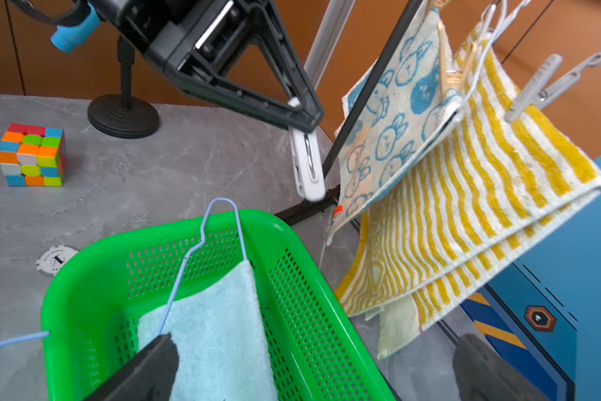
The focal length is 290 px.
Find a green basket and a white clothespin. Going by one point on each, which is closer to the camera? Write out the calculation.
Green basket: pixel (116, 280), depth ≈ 30.9 cm
White clothespin: pixel (308, 173), depth ≈ 16.6 cm
Depths: 16.6 < 30.9
Closer to the camera: white clothespin
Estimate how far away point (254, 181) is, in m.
0.589
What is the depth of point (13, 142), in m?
0.361
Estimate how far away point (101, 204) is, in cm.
41.7
